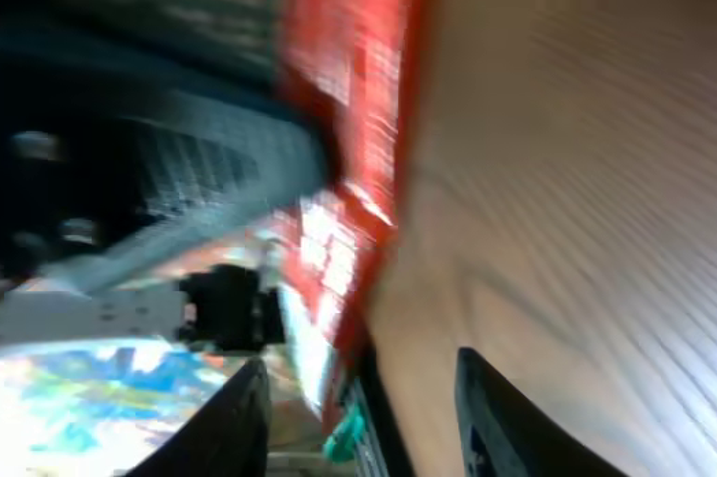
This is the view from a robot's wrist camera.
The blurred red packet at 355,135 — how much sideways and how much up or down to line up?
1mm to the right, then 54mm up.
